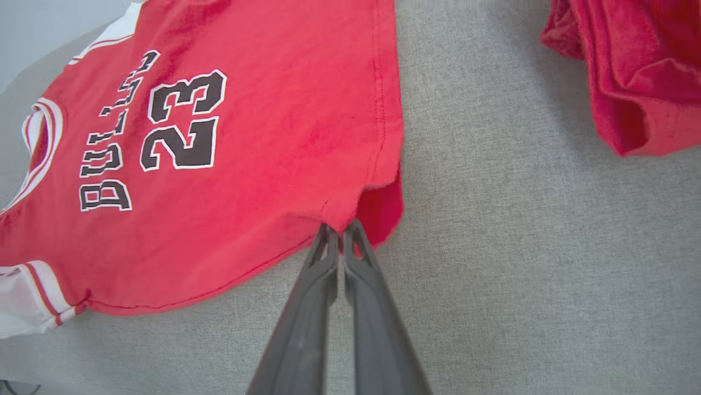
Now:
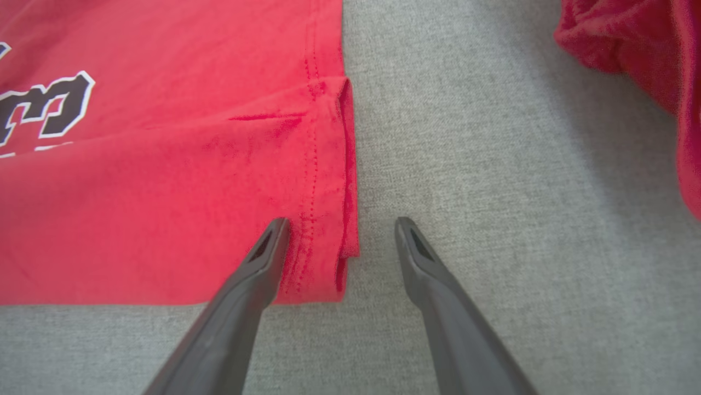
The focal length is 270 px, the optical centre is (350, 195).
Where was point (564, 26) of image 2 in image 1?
[546, 30]
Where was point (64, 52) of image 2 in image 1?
[197, 56]
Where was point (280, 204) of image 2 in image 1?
[361, 148]
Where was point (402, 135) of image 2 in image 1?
[436, 105]
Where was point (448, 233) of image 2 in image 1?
[464, 163]
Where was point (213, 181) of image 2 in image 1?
[319, 137]
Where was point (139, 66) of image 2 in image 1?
[258, 66]
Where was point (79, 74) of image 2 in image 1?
[213, 72]
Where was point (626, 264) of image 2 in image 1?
[578, 179]
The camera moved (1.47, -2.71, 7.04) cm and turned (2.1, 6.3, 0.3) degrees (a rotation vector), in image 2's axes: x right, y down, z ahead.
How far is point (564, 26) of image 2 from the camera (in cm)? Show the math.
Match in image 1: (546, 30)
Lens distortion: too large to triangulate
Estimated depth ≈ 10.4 cm
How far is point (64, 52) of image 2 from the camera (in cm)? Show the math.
Match in image 1: (197, 56)
Lens distortion: too large to triangulate
Estimated depth ≈ 15.9 cm
